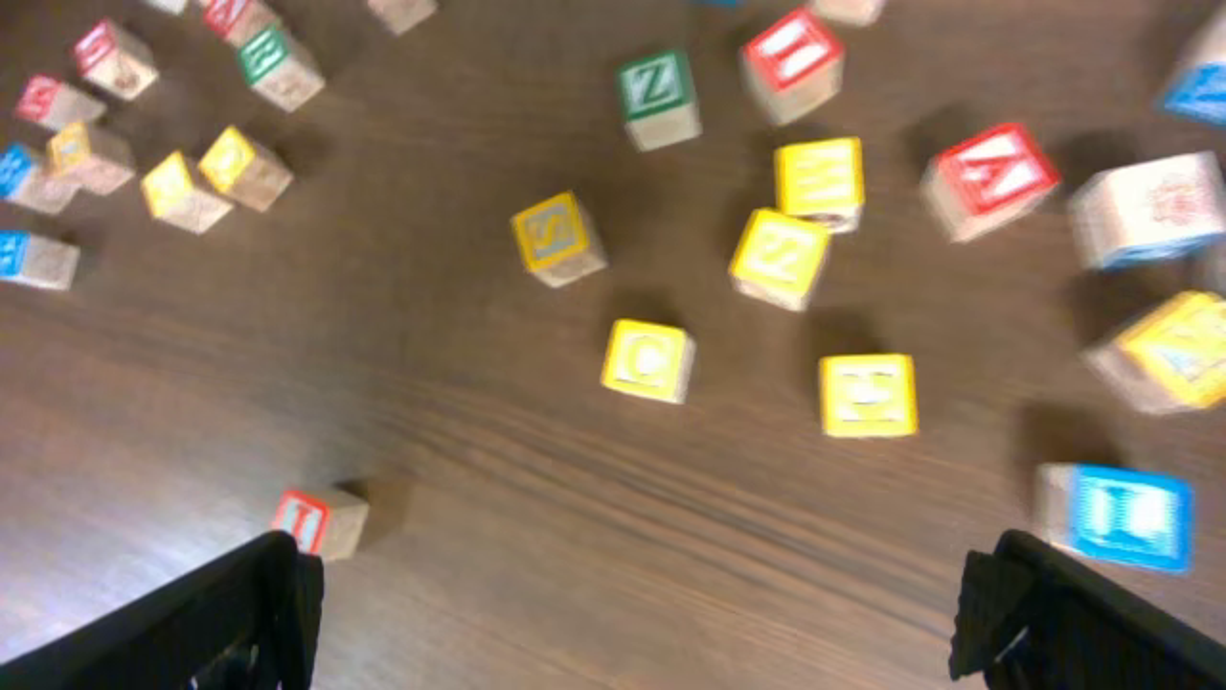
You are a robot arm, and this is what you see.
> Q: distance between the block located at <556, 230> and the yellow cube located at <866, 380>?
roughly 151 millimeters
